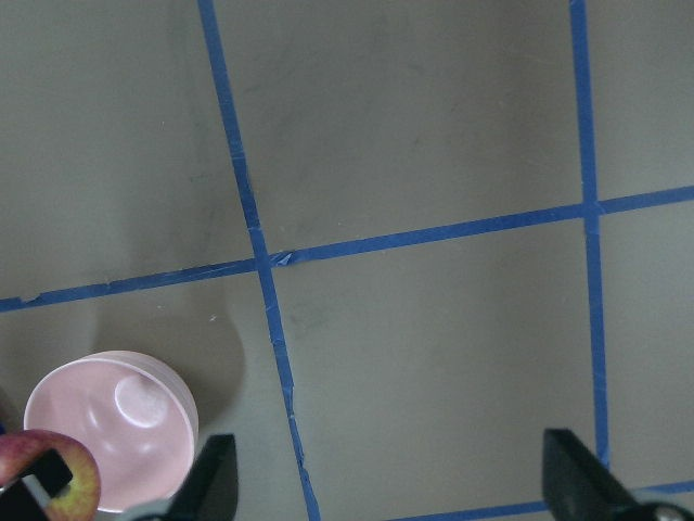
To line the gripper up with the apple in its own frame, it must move 93 millimetres down.
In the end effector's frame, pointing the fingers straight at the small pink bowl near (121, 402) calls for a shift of 193 millimetres to the left and 77 millimetres down.
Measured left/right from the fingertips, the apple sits 169 millimetres to the left.
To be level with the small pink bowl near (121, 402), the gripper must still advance 227 millimetres.
